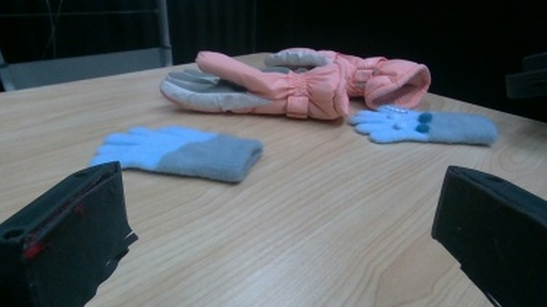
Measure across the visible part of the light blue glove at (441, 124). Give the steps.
Real size ≈ 13.6 cm
Endpoints: (351, 123), (493, 126)
Size in pixels = √((493 - 351)² + (126 - 123)²) = 142 px
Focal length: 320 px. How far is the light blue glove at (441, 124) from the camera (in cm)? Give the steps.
Distance = focal length · real size / size in pixels = 320 · 13.6 / 142 = 30.6 cm
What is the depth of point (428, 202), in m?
0.22
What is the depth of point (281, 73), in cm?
35.2
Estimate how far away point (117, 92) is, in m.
0.41
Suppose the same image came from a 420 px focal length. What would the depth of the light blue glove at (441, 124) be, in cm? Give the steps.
Distance = focal length · real size / size in pixels = 420 · 13.6 / 142 = 40.2 cm
